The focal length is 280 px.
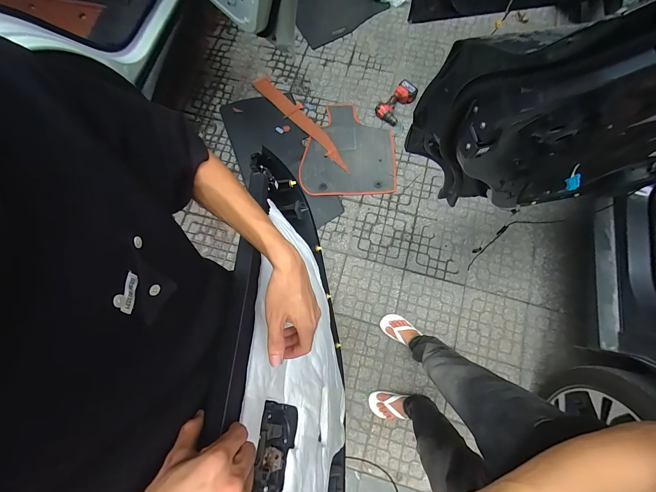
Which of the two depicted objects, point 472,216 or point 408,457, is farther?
point 472,216

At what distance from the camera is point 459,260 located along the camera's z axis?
4.560ft

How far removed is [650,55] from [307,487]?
29.12 inches

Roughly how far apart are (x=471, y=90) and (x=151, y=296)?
20.78 inches

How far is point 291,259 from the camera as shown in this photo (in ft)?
1.203

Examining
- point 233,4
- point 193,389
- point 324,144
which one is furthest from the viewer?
point 324,144

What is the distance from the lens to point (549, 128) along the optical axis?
46.4 cm

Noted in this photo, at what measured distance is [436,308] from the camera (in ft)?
4.410

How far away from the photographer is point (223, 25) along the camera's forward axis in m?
1.744

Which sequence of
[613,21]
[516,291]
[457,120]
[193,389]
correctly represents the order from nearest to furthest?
[613,21]
[193,389]
[457,120]
[516,291]

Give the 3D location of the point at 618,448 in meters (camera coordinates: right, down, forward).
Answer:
(0.332, 0.232, 0.320)

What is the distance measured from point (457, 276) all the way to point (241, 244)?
122.4cm

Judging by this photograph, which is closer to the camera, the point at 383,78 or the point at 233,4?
the point at 233,4

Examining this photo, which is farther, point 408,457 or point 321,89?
point 321,89

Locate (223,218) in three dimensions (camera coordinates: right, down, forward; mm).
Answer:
(-152, -41, 407)

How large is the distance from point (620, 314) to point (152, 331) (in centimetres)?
141.0

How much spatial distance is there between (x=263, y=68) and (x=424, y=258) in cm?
157.4

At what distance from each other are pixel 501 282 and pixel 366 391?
0.834 metres

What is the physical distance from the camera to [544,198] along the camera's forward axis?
0.988 metres

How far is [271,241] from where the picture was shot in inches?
14.68

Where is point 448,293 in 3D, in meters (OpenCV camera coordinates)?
(0.587, 0.232, 1.361)

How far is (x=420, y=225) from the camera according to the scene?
1.458 meters

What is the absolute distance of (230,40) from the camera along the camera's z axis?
186.0 cm
